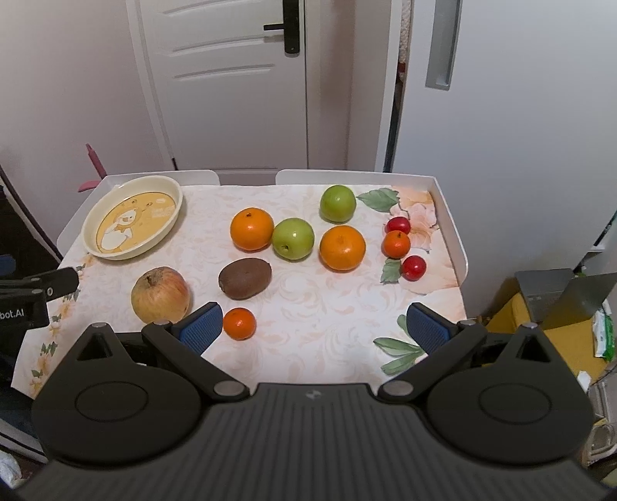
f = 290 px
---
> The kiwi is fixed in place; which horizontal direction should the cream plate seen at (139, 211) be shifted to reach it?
right
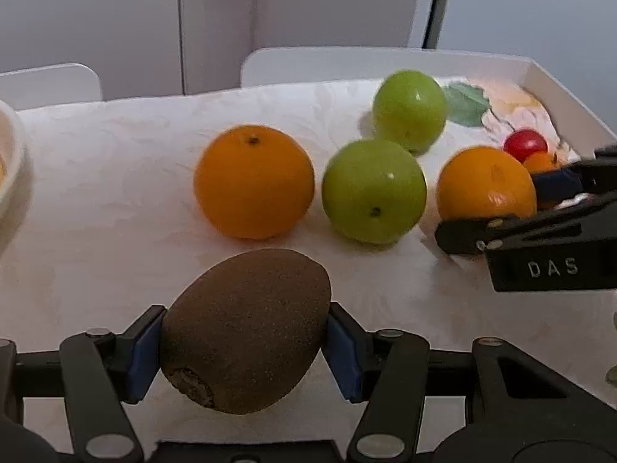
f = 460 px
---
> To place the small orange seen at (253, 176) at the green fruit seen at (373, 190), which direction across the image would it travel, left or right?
right
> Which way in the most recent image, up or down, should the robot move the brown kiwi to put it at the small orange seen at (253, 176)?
up
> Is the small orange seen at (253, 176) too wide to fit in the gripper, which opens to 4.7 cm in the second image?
yes
